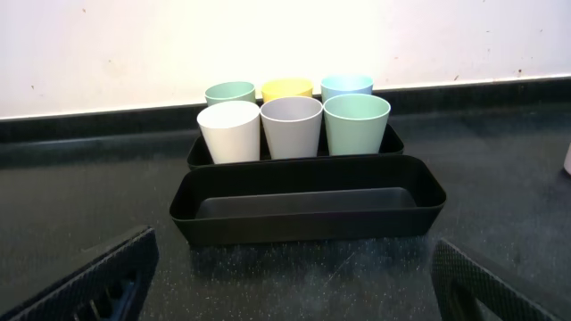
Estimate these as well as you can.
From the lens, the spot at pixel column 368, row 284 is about 23.8 centimeters away.
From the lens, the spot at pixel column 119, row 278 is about 7.7 centimeters away.
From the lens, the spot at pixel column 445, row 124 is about 45.3 centimeters away.
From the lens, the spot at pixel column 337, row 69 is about 45.3 centimeters away.
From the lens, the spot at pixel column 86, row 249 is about 29.7 centimeters away.
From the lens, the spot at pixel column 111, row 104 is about 48.2 centimeters away.
